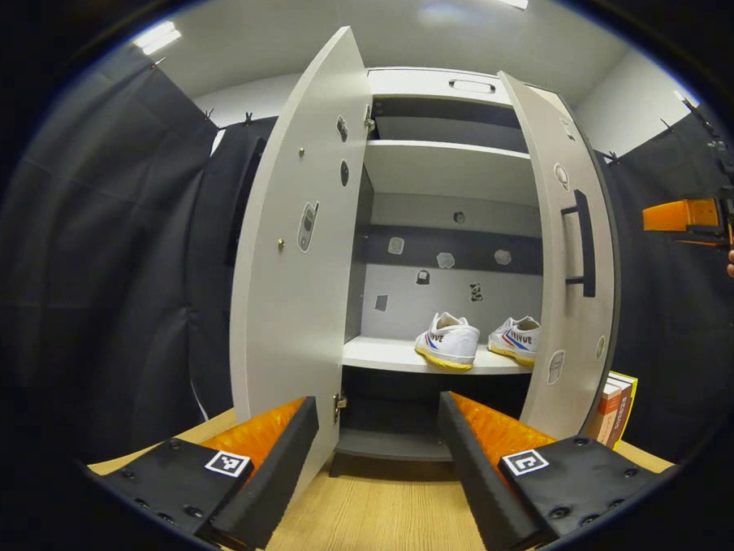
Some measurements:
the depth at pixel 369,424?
The depth is 18.4 inches.
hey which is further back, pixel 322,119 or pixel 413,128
Farther: pixel 413,128
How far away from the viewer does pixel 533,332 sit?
The depth is 13.6 inches.
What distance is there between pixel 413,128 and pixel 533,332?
Somewhere around 24.9 inches.
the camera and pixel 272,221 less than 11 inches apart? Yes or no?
yes
